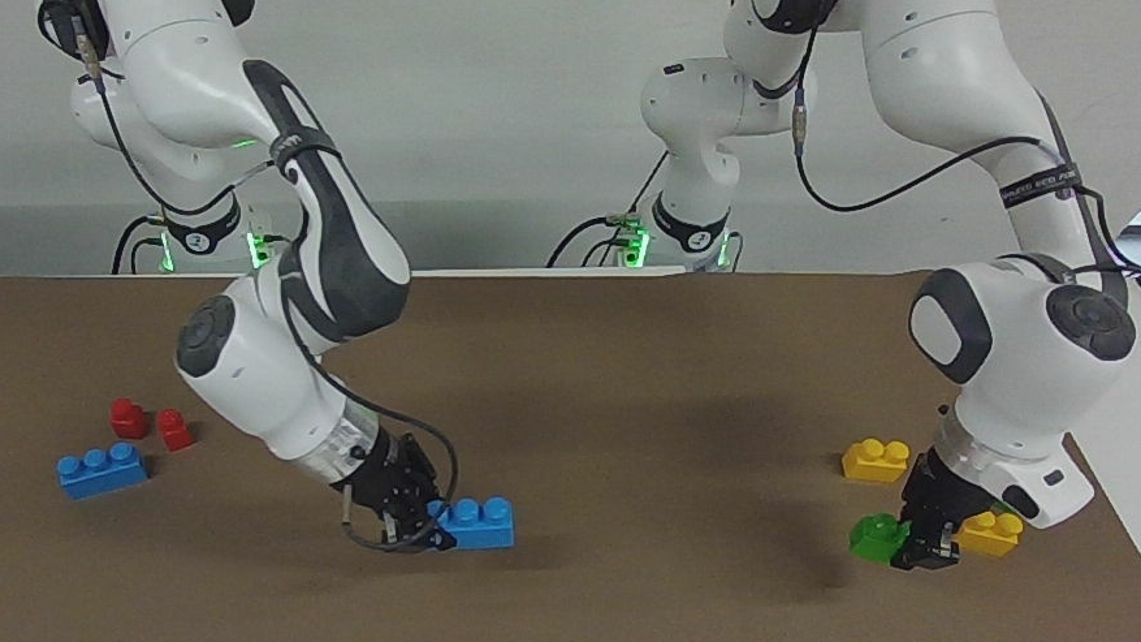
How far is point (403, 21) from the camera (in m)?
1.55
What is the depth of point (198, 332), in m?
0.63
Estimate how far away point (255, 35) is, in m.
1.56
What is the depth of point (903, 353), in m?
1.17
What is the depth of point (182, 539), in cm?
97.1
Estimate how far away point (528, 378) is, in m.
1.13
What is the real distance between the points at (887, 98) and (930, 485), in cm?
37.2
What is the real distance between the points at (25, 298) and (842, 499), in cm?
119.1
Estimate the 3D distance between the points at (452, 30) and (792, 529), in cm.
115.8
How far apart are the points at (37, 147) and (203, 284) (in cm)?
72.8
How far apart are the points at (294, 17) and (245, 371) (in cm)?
119.4
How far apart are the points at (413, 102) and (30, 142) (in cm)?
83.6
